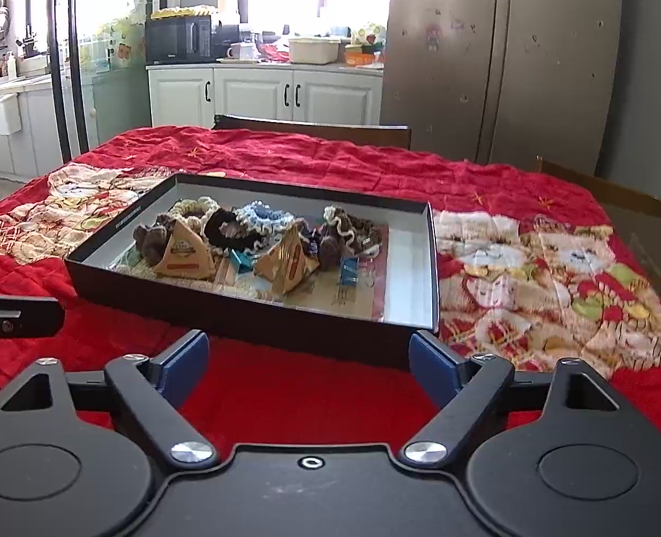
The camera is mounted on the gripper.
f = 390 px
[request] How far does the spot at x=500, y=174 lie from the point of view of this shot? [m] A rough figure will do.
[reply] ~0.64 m.
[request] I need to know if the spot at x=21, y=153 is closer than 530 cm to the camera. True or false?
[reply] True.
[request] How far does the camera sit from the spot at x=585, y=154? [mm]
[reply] ~1283 mm.
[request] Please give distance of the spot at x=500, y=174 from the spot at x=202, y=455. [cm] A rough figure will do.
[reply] ~69 cm.
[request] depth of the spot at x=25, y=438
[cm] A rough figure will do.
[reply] ~5 cm.
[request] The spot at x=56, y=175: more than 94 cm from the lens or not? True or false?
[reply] False.
